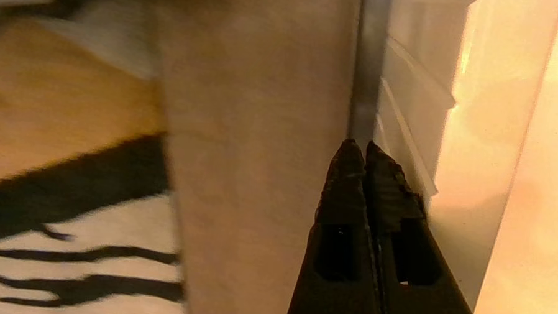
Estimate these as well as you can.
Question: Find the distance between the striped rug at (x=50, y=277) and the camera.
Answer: 0.656 m

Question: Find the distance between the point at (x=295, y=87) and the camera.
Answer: 0.504 m

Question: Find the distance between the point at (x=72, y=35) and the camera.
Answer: 0.510 m

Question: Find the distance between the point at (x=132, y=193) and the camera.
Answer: 0.588 m

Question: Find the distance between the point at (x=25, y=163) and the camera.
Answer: 0.582 m

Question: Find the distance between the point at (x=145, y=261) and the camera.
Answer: 0.633 m

